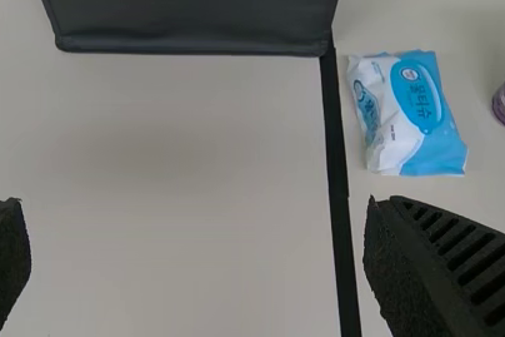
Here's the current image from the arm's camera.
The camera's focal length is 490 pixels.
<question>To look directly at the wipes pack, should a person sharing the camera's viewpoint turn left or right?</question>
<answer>right</answer>
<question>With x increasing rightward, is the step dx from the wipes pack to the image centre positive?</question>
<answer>no</answer>
